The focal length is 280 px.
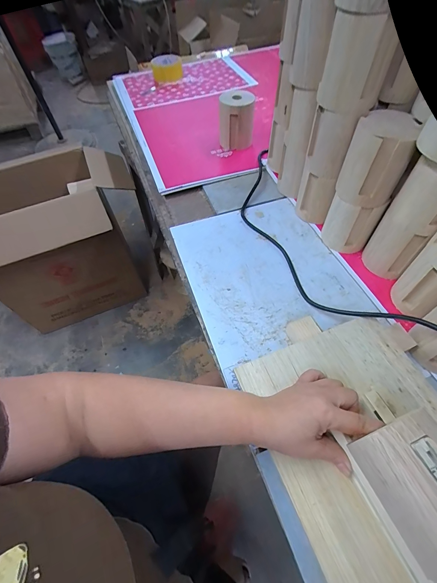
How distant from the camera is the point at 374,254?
45.3 cm

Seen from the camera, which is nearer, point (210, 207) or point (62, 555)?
point (62, 555)

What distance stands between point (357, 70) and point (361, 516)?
493 mm

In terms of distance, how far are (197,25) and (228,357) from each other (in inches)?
89.46

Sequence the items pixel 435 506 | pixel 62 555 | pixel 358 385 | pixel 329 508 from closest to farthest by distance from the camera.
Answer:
1. pixel 62 555
2. pixel 435 506
3. pixel 329 508
4. pixel 358 385

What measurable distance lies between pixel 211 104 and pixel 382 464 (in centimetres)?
98.5

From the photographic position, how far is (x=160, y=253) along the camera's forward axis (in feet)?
3.770

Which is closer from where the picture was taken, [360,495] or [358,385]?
[360,495]

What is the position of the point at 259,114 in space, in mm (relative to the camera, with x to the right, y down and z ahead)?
(121, -520, 829)

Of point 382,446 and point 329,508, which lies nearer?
point 382,446

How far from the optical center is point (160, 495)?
1.299 ft

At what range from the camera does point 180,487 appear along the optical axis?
1.331 ft

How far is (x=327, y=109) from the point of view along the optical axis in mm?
398

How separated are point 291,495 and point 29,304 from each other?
42.69 inches

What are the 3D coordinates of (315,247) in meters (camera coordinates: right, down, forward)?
(0.175, -0.080, 0.512)

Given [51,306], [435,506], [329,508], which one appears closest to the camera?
[435,506]

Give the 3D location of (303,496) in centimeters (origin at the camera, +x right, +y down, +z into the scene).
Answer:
(8.5, 20.5, 28.3)

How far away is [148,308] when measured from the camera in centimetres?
127.9

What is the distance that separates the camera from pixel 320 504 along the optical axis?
0.278 metres

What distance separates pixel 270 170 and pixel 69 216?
562 millimetres

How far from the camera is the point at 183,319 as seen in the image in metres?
1.233

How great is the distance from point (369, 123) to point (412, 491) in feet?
1.312

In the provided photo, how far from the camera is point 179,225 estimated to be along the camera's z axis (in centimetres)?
55.3
